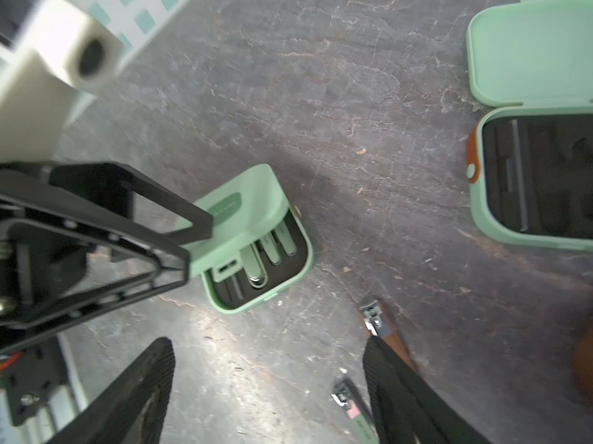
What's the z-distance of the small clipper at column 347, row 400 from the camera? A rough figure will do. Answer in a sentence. The small clipper at column 347, row 400 lies at roughly 197 millimetres from the camera.
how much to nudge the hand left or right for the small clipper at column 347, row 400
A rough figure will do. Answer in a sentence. The lateral offset of the small clipper at column 347, row 400 from the gripper fingertips is 61 millimetres to the right.
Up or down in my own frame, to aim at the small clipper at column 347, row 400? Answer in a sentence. In the wrist camera frame, the gripper points at the small clipper at column 347, row 400 by going down.
